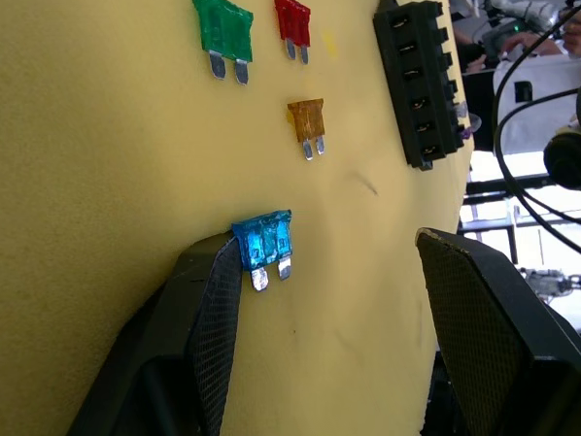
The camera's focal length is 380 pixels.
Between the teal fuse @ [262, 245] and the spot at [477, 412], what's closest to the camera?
The closer one is the spot at [477, 412].

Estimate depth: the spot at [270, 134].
Maybe 11.6 cm.

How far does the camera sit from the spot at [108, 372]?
It's about 5.5 cm away.

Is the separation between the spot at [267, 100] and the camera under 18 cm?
yes

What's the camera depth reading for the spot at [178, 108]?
The camera is 8.7 cm from the spot at [178, 108].

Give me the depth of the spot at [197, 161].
It's 8.9 cm away.

